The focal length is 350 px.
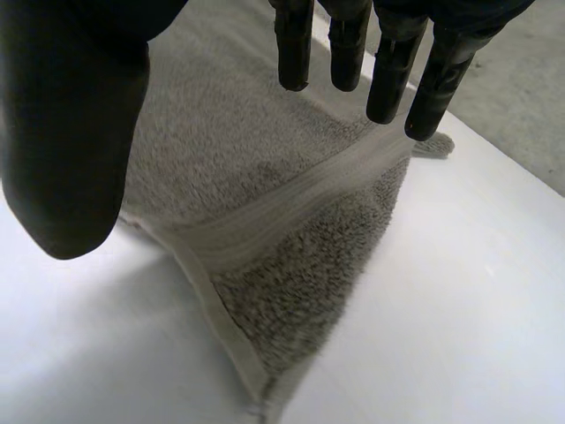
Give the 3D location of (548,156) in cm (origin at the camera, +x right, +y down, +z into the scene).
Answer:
(40.9, -7.9, 52.3)

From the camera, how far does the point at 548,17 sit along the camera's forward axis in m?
0.47

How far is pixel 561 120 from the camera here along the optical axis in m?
0.50

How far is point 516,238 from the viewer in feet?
1.24

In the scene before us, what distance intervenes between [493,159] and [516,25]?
194 millimetres

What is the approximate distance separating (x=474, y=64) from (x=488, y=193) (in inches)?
9.52

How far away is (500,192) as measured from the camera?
1.460 ft

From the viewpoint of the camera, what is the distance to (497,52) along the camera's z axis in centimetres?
52.0

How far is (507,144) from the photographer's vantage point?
0.55m

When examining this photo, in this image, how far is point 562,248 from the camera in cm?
39.7

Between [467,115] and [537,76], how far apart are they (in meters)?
0.10

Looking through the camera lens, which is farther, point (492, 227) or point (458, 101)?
point (458, 101)

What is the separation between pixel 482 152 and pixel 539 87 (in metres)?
0.12

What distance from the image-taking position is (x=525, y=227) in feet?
1.32

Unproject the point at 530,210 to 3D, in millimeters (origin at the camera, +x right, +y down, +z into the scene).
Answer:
(319, 2, 438)

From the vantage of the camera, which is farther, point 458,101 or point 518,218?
point 458,101

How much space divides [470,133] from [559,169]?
13.8 centimetres

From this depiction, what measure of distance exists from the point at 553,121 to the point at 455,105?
0.453 feet

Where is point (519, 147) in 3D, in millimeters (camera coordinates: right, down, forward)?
(377, -98, 542)

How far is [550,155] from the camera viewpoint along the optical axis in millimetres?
520
